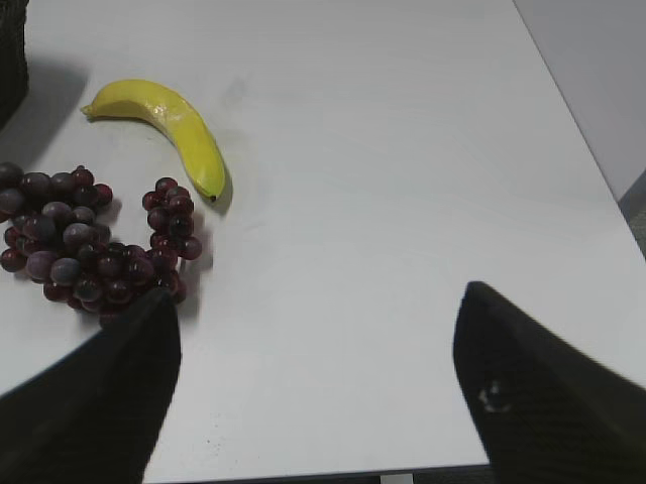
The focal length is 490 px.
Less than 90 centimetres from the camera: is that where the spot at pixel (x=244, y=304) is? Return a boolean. true
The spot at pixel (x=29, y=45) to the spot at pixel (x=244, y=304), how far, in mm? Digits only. 459
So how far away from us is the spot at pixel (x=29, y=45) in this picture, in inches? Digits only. 23.7
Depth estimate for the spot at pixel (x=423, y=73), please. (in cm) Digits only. 55.1
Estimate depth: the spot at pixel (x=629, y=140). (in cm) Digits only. 43.5
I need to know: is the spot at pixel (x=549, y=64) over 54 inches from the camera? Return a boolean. false
